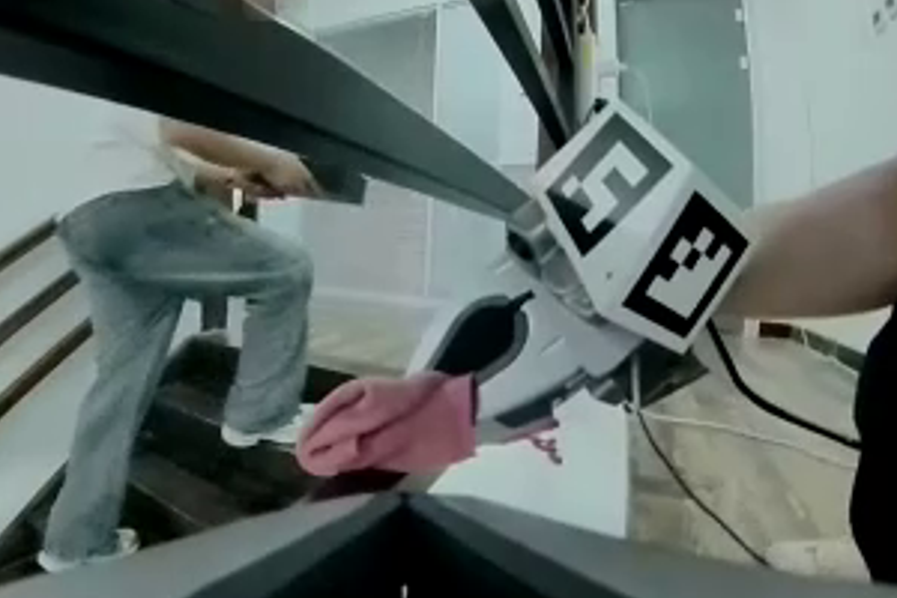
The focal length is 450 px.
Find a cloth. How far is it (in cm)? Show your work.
Pixel: (384, 423)
Edges: (302, 428), (472, 423)
Size in the image = sqrt((472 - 302)**2 + (428 - 423)**2) = 170 px
Physical size ~ 8.4 cm
Depth = focal length * physical size / size in the image = 450 * 8.4 / 170 = 22.2 cm
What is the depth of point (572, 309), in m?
0.199
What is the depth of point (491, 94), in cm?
283.1
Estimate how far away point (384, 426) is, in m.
0.209
